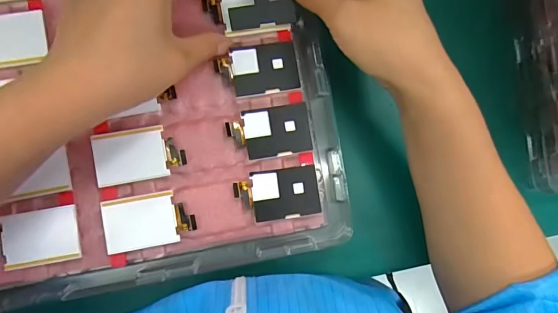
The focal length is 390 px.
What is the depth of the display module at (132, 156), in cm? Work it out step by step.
Opposite edges: (94, 166), (173, 154)
Physical span ≈ 5.4 cm
Span in pixels = sqrt((173 - 94)^2 + (166 - 154)^2) = 80 px
Distance from the camera = focal length * physical span / span in pixels = 390 * 5.4 / 80 = 26.3 cm
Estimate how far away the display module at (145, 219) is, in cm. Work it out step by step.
Opposite edges: (103, 228), (175, 216)
Physical span ≈ 4.9 cm
Span in pixels = sqrt((175 - 103)^2 + (228 - 216)^2) = 73 px
Distance from the camera = focal length * physical span / span in pixels = 390 * 4.9 / 73 = 26.2 cm
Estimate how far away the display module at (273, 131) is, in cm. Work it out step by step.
Opposite edges: (244, 136), (309, 126)
Physical span ≈ 4.6 cm
Span in pixels = sqrt((309 - 244)^2 + (136 - 126)^2) = 66 px
Distance from the camera = focal length * physical span / span in pixels = 390 * 4.6 / 66 = 27.2 cm
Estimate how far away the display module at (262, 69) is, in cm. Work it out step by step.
Opposite edges: (232, 73), (297, 64)
Physical span ≈ 4.5 cm
Span in pixels = sqrt((297 - 232)^2 + (73 - 64)^2) = 66 px
Distance from the camera = focal length * physical span / span in pixels = 390 * 4.5 / 66 = 26.6 cm
